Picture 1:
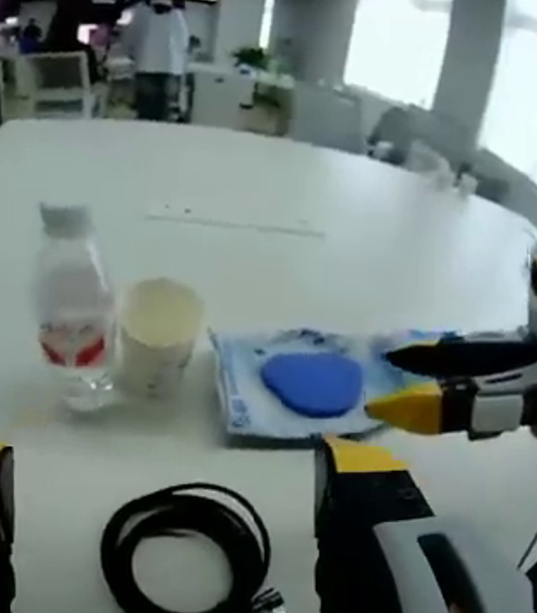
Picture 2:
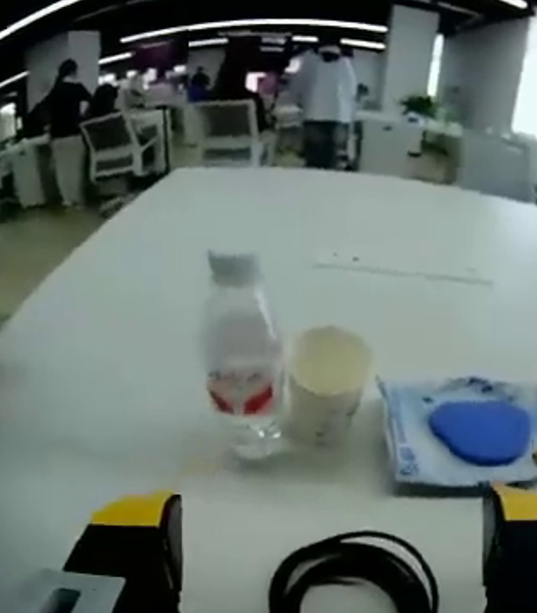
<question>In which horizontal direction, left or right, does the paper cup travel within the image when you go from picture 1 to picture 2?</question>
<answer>right</answer>
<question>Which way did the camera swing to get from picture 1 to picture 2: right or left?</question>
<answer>left</answer>
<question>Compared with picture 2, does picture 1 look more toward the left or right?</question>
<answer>right</answer>
